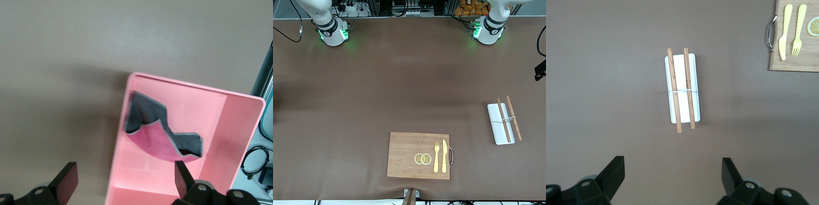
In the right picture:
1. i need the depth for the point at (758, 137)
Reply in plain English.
Roughly 60.4 cm.
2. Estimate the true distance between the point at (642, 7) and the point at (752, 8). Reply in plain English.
Best guess: 37.4 cm.
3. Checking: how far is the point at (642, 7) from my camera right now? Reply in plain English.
It's roughly 57.1 cm from the lens.
